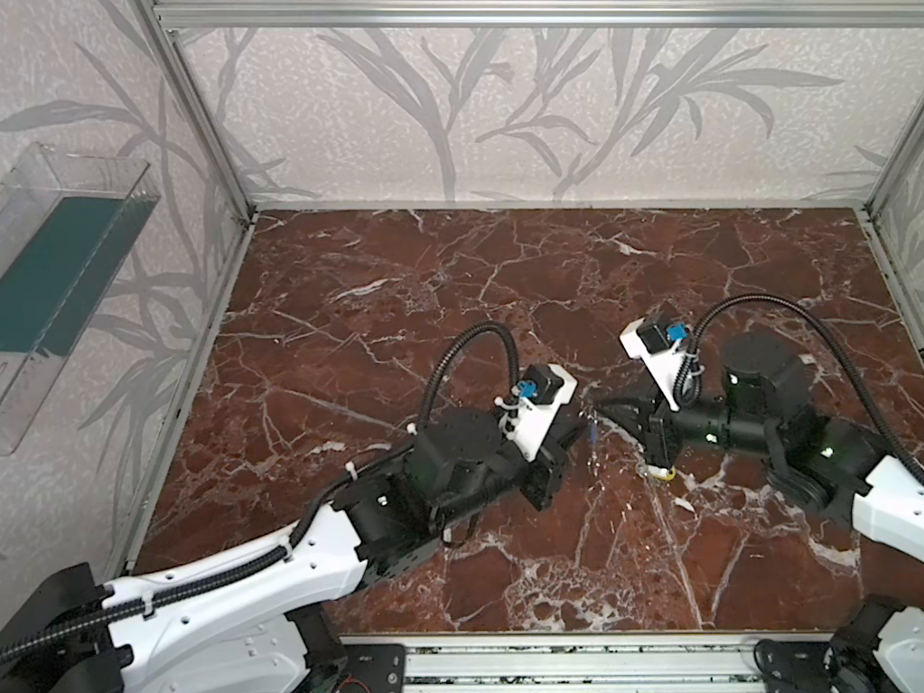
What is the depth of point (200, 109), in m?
1.071
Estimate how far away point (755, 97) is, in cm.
111.4
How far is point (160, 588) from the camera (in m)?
0.456
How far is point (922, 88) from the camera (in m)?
1.096
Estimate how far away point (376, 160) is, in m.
1.204
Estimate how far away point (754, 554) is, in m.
0.851
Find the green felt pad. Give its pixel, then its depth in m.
(63, 273), 0.654 m
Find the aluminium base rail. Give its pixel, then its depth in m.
(688, 678), 0.770 m
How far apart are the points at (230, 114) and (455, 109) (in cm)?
37.7
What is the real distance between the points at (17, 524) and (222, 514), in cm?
21.8
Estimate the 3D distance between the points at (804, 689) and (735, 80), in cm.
85.0
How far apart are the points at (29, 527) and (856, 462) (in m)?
0.878
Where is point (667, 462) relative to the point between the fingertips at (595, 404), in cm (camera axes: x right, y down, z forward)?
6.3, 4.0, -8.3
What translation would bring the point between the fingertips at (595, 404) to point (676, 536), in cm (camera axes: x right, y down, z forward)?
11.7, 19.7, 12.3
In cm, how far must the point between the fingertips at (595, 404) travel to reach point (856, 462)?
27.2
